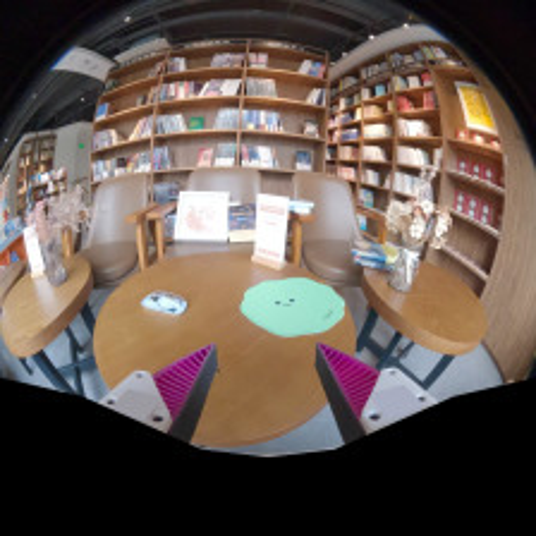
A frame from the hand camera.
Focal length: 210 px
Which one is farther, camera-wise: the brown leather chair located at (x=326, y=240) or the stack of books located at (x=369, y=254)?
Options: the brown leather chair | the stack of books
the brown leather chair
